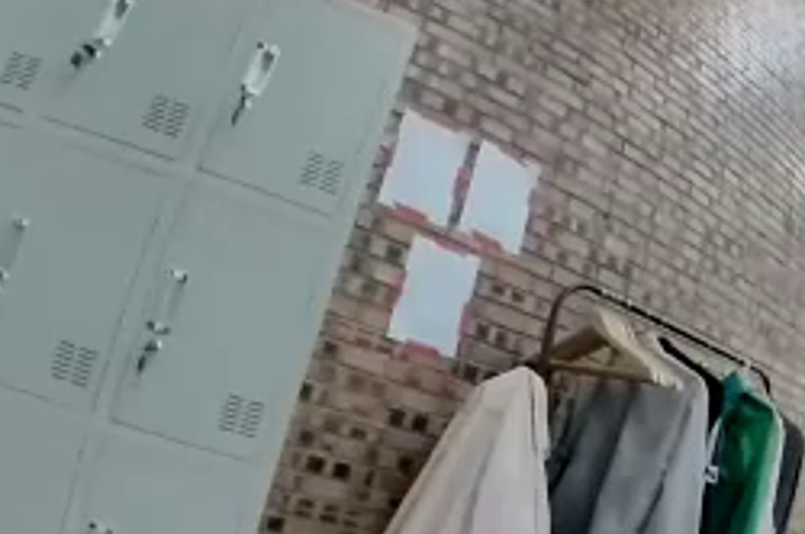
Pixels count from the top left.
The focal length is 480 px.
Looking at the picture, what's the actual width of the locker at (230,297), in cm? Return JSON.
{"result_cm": 29.0}

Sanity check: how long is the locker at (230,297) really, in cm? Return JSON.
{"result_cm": 41.8}

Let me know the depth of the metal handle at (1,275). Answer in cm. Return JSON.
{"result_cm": 67.6}

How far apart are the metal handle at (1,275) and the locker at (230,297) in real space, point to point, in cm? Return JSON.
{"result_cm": 38.8}

